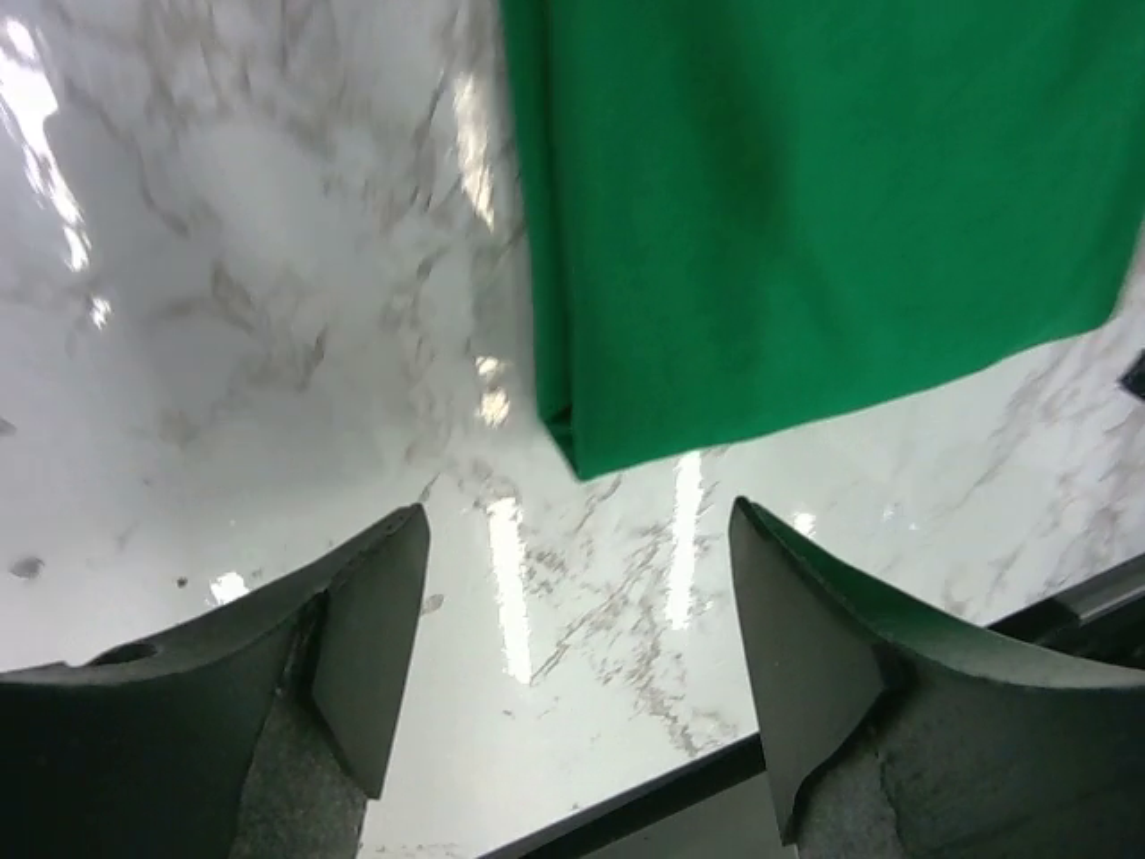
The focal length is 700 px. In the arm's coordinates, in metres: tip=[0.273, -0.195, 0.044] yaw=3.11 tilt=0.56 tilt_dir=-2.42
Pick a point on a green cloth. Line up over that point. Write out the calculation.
Green cloth: pixel (805, 210)
Where the gripper would land: (522, 450)
Error right in the picture ≈ 0.058 m
Error up in the picture ≈ 0.058 m
Picture right, in the arm's axes = (cos(yaw), sin(yaw)) = (cos(3.11), sin(3.11)) = (-1.000, 0.032)
Picture up, in the arm's axes = (-sin(yaw), cos(yaw)) = (-0.032, -1.000)
Move = error right × picture right + error up × picture up = 0.058 × (-1.000, 0.032) + 0.058 × (-0.032, -1.000) = (-0.060, -0.056) m
New position = tip + move = (0.273, -0.195) + (-0.060, -0.056) = (0.213, -0.251) m
Length of the move = √((-0.060)² + (-0.056)²) = 0.082 m
Lined up before the move (within 0.02 m)? 0.082 ≥ 0.02, so no
